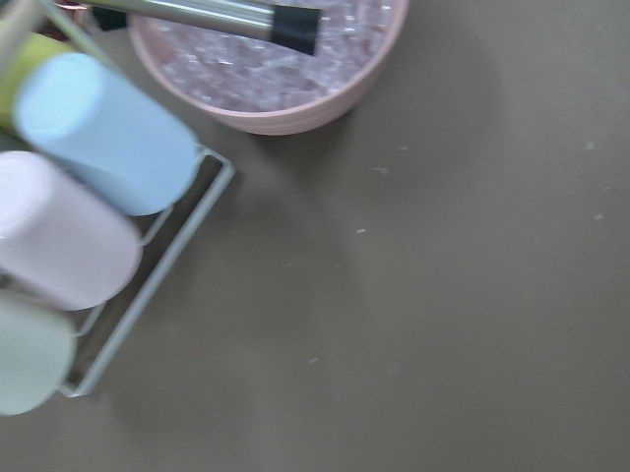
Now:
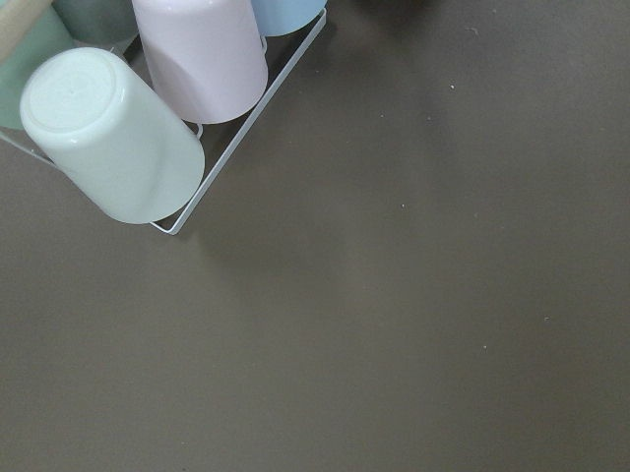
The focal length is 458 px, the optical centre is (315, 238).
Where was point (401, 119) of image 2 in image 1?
[308, 269]
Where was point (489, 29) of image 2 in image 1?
[399, 168]
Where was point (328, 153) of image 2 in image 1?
[235, 308]
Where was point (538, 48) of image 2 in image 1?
[452, 185]
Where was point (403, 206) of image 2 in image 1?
[309, 362]
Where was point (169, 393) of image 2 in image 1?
out of view
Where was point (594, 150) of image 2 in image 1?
[518, 295]
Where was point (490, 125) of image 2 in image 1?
[401, 271]
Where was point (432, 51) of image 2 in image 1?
[340, 196]
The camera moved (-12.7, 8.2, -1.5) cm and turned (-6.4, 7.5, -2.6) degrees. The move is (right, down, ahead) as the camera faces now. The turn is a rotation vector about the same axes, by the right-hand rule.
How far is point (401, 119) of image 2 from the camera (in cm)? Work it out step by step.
In image 1: (308, 269)
Lens distortion: small
Corrected for the turn = (308, 269) rotated by (6.4, -7.5, 2.6) degrees = (247, 216)
Disparity in x = 247 − 401 = -154 px
Pixels from centre = 247 − 315 = -68 px
Depth = (focal length × move right − pixels from centre × move ahead) / disparity = (458 × (-12.7) − (-68) × (-1.5)) / (-154) = (-5816.6 − 102) / (-154) = -5918.6 / (-154) = 38.4 cm
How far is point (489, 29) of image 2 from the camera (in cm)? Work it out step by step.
In image 1: (399, 168)
Lens distortion: small
Corrected for the turn = (399, 168) rotated by (6.4, -7.5, 2.6) degrees = (344, 119)
Disparity in x = 344 − 489 = -145 px
Pixels from centre = 344 − 315 = 29 px
Depth = (focal length × move right − pixels from centre × move ahead) / disparity = (458 × (-12.7) − 29 × (-1.5)) / (-145) = (-5816.6 − (-43.5)) / (-145) = -5773.1 / (-145) = 39.8 cm
